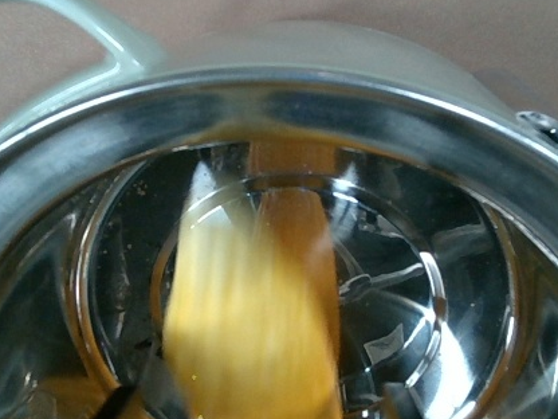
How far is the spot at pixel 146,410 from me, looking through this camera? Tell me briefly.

Roughly 19.9 centimeters from the viewpoint.

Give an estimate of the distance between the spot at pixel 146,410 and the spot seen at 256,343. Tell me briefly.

Approximately 7.4 centimeters.

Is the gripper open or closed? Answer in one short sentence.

The gripper is at least partly open, as its dark fingertips are apart.

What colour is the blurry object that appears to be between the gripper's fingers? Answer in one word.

Yellow

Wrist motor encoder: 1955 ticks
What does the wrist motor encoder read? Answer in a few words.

1955 ticks

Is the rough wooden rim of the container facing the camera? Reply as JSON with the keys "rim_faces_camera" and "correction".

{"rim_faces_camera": true, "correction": "The rim is shiny metal, not rough wood."}

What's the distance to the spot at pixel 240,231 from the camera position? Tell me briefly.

It's 15.2 centimeters away.

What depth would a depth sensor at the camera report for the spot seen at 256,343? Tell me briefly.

15.3 centimeters.

